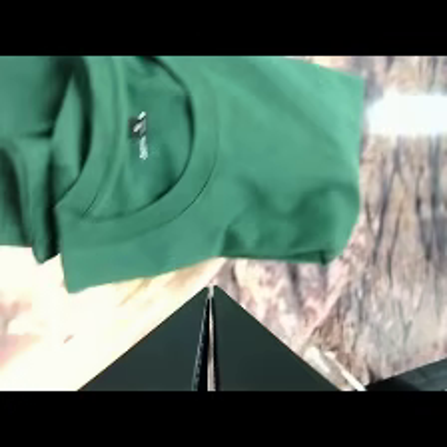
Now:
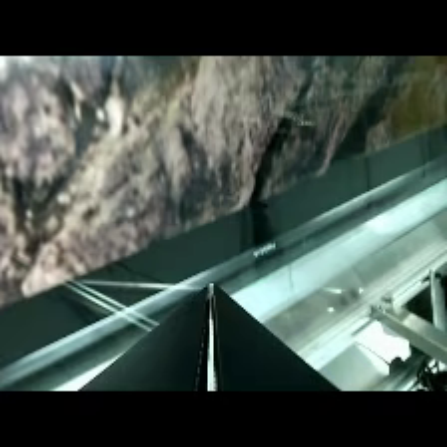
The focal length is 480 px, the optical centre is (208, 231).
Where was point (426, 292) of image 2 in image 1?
out of view
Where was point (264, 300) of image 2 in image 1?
out of view
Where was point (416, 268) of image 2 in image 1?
out of view
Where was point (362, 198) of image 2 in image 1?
out of view
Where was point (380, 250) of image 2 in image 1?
out of view
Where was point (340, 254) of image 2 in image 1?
out of view
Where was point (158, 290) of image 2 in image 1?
out of view
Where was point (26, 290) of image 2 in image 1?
out of view
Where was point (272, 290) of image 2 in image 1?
out of view
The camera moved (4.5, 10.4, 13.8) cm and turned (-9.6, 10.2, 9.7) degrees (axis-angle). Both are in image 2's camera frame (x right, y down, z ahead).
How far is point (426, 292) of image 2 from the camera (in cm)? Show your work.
In image 1: out of view, so can't triangulate
Estimated depth ≈ 60.3 cm
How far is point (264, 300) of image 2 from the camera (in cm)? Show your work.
In image 1: out of view, so can't triangulate
Estimated depth ≈ 47.0 cm
